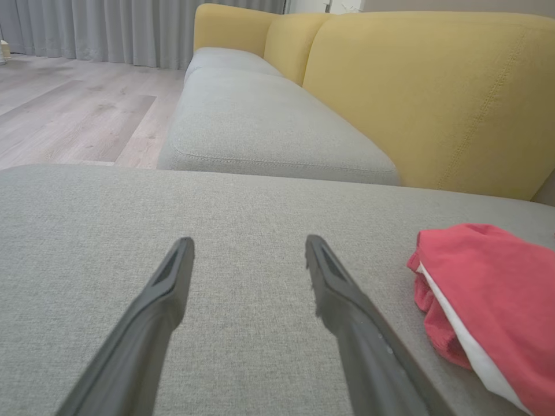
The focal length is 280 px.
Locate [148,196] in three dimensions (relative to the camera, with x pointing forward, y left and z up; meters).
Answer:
(0.328, 0.156, 0.014)

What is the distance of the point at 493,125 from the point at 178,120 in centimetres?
69.1

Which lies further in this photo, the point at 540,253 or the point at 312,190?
the point at 312,190

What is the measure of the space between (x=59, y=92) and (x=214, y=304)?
7.937 ft

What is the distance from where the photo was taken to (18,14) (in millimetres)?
2688

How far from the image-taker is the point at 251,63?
1.880 m

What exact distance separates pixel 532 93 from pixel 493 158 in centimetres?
13.4

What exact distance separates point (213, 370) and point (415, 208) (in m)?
0.359

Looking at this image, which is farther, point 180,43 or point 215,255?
point 180,43

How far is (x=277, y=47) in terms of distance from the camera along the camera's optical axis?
2103mm

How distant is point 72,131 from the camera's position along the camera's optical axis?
1.350 meters

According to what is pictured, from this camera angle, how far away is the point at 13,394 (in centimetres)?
13.7

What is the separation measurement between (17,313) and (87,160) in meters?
1.176

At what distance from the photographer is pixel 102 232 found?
0.258 meters

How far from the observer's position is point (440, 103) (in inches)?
26.51

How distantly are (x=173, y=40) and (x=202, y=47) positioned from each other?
95.0 centimetres

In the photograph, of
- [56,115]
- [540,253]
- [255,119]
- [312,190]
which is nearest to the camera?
[540,253]

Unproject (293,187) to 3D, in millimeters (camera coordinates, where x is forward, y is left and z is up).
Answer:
(425, -23, 30)

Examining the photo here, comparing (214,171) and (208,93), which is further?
(208,93)

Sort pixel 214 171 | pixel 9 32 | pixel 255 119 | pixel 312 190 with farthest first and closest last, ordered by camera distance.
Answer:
pixel 9 32, pixel 255 119, pixel 214 171, pixel 312 190

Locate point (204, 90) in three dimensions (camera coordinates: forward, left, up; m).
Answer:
(0.944, 0.245, 0.397)

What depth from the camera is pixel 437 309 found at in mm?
218

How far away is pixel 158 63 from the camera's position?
328.0 cm
